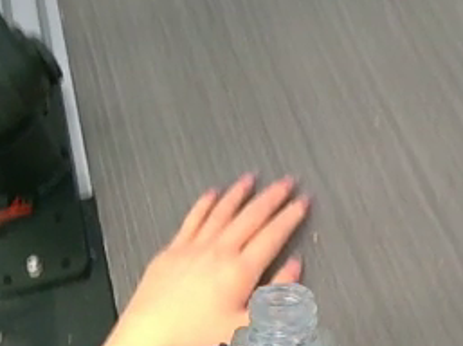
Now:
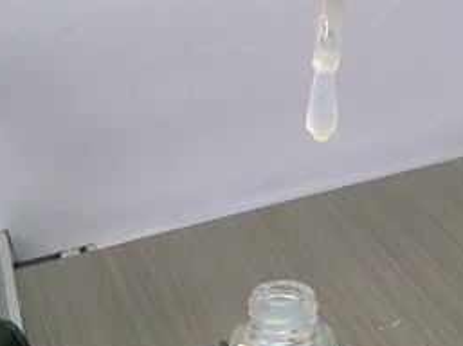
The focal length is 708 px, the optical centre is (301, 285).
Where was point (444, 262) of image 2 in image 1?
out of view
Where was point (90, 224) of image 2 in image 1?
out of view
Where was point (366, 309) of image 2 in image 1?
out of view
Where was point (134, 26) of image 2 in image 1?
out of view
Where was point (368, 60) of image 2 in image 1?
out of view
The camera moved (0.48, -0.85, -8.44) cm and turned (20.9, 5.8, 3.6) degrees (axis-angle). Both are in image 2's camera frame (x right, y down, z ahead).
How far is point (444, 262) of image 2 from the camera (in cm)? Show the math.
In image 1: out of view, so can't triangulate
Depth by eye ≈ 75.1 cm
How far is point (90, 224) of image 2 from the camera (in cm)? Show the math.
In image 1: out of view, so can't triangulate
Depth by eye ≈ 84.4 cm
